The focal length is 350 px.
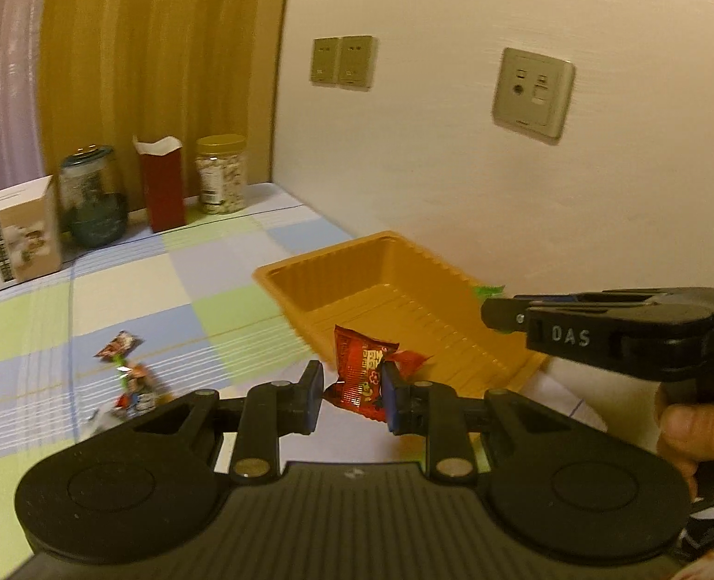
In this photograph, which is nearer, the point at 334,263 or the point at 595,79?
the point at 595,79

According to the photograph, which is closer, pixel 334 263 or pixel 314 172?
pixel 334 263

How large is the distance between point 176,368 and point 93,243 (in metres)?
0.333

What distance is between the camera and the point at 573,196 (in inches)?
11.39

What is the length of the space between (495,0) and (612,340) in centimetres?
38.3

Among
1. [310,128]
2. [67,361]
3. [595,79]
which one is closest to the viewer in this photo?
[595,79]

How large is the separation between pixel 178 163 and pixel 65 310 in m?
0.294

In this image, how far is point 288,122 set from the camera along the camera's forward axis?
65.2cm

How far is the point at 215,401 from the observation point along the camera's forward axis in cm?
9.1

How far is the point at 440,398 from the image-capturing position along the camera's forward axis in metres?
0.095

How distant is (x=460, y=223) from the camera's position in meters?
0.412

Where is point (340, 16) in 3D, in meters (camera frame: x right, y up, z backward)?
(-0.025, 0.452, -0.445)

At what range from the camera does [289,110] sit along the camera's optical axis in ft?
2.095

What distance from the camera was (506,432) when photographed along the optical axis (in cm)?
7.3

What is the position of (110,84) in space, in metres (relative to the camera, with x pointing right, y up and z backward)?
(-0.443, 0.369, -0.424)

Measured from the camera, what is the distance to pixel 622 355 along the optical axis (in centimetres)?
8.7

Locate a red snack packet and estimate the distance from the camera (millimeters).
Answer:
[360,378], 145 millimeters

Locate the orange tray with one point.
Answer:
[288, 281]

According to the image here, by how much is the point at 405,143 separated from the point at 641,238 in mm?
321
